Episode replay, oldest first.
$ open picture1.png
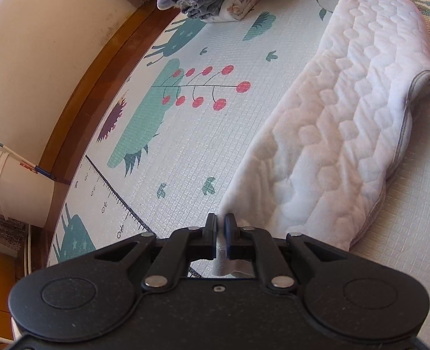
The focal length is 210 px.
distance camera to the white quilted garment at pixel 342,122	15.7 cm
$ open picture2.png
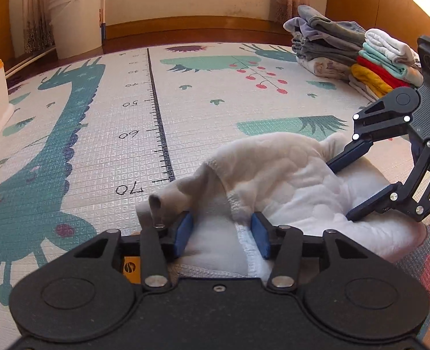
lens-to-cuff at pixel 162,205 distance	14.9 cm
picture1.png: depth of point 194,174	30.3 cm
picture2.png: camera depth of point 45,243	15.7 cm
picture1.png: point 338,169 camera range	14.5 cm
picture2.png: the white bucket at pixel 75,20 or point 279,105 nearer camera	point 279,105
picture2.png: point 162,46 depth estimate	71.5 cm
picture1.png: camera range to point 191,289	5.8 cm
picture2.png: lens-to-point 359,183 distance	18.1 cm
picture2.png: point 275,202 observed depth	16.3 cm
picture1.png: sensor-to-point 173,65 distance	48.3 cm
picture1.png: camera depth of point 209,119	32.6 cm
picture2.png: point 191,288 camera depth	5.8 cm
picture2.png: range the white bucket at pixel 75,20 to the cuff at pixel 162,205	119.3 cm
